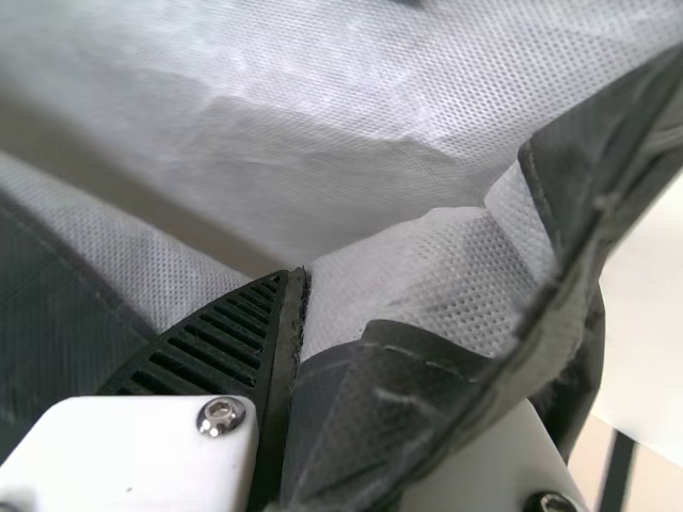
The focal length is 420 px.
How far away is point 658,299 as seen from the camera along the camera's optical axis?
0.916ft

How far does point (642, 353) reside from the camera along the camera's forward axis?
313 mm

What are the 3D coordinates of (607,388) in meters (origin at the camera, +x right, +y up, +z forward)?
(0.226, -0.114, 0.354)

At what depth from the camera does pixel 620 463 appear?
355 mm

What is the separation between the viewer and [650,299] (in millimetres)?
283

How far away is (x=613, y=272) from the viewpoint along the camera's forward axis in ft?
0.940

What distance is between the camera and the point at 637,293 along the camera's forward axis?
0.939 ft

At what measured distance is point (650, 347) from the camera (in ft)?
1.004

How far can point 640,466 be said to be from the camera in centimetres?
35.5

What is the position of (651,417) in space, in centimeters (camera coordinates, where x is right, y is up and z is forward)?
(25.6, -13.4, 34.4)

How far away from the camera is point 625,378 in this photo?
1.102 ft
